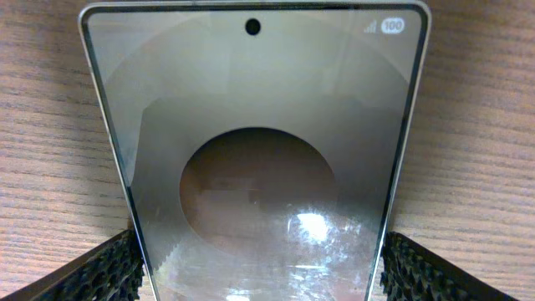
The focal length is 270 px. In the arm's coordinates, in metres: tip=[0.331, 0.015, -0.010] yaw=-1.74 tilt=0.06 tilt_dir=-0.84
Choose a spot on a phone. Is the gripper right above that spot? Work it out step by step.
Phone: pixel (255, 150)
Spot straight below the gripper: (266, 246)
Error right in the image ≈ -0.003 m
Error up in the image ≈ 0.038 m
Image right, in the arm's axes = (cos(yaw), sin(yaw)) = (cos(-1.74), sin(-1.74)) = (-0.168, -0.986)
Image up, in the arm's axes = (-sin(yaw), cos(yaw)) = (0.986, -0.168)
Move = error right × image right + error up × image up = -0.003 × (-0.168, -0.986) + 0.038 × (0.986, -0.168) = (0.038, -0.003) m
Target = tip + move = (0.331, 0.015) + (0.038, -0.003) = (0.369, 0.012) m
Length of the move = √(0.038² + (-0.003)²) = 0.038 m
Lined up (within 0.02 m)? 0.038 ≥ 0.02, so no
